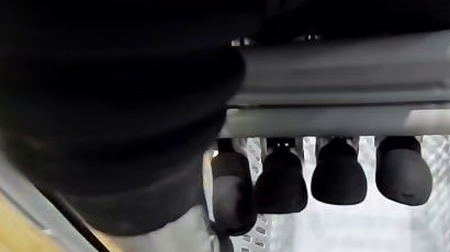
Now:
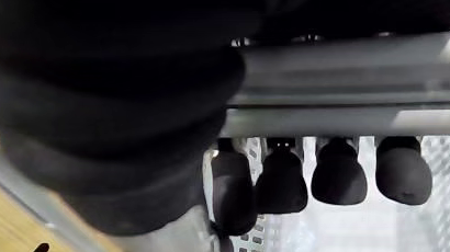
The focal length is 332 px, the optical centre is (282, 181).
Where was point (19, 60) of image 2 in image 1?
on the gripper
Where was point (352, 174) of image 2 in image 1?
moved
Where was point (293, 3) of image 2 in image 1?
on the gripper
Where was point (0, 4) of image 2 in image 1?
on the gripper
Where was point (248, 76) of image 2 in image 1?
on the gripper
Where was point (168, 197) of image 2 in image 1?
on the gripper
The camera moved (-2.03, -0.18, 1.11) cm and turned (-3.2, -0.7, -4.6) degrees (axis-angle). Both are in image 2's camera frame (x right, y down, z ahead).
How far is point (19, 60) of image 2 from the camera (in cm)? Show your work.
Match in image 1: it moves with the camera, so can't triangulate
Depth by eye ≈ 4.5 cm
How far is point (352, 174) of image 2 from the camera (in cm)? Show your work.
Match in image 1: it moved, so can't triangulate
Depth by eye ≈ 12.2 cm
